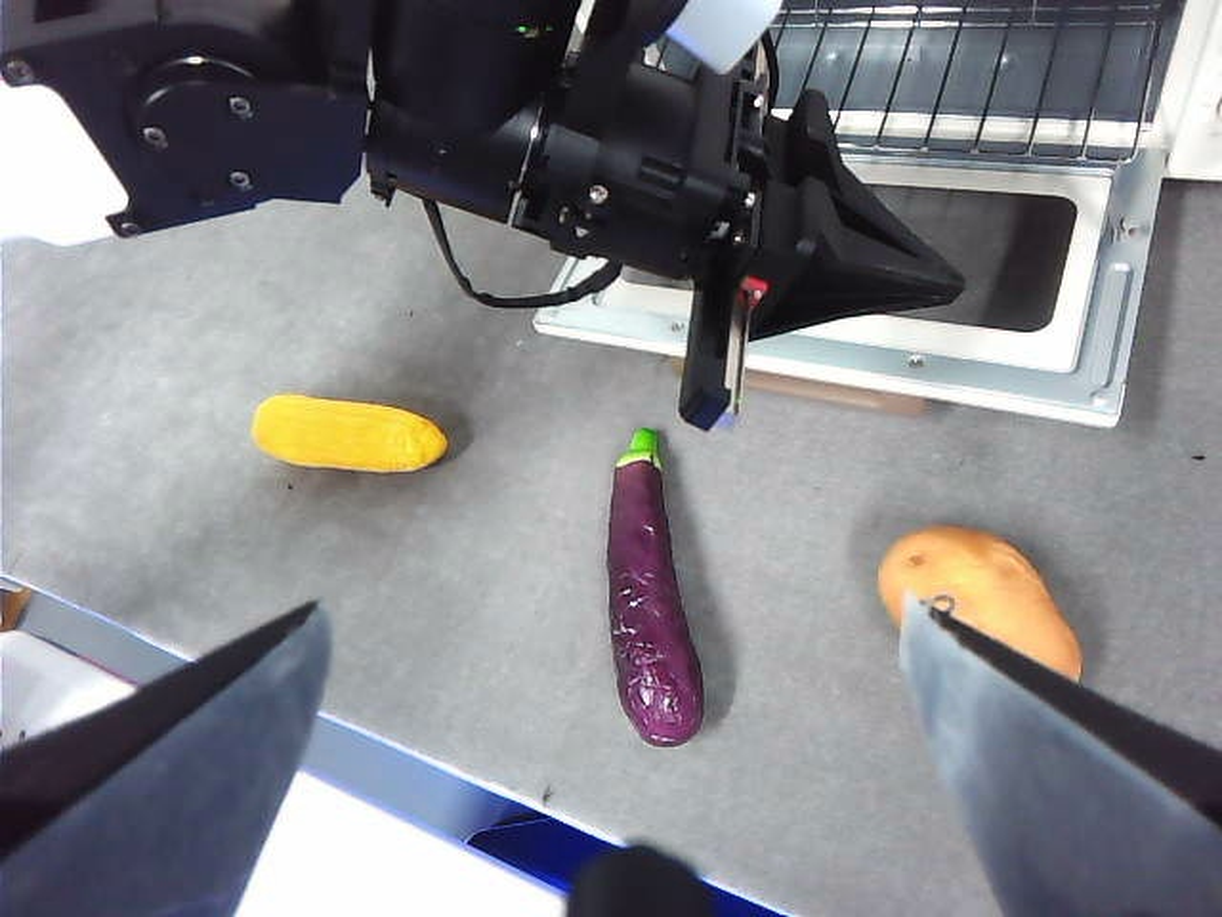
How wide does the dark-purple eggplant measure in cm?
Looks like 3.4 centimeters.
Teleop here, how wide is the yellow corn cob so I can set the jaws in cm?
4.0 centimeters wide.
What distance separates the brown potato from the camera in cm?
35.4 centimeters or so.
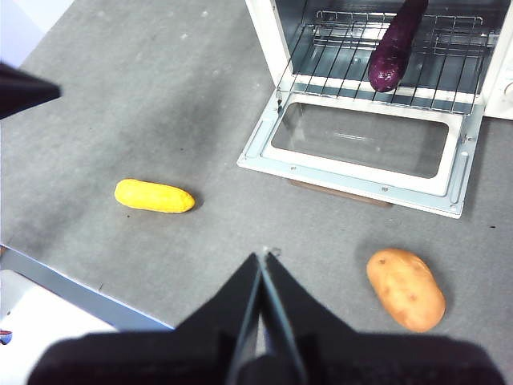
How wide does the brown potato measure in cm?
Looks like 6.1 centimeters.
What distance separates the oven from the camera in cm?
47.9 centimeters or so.
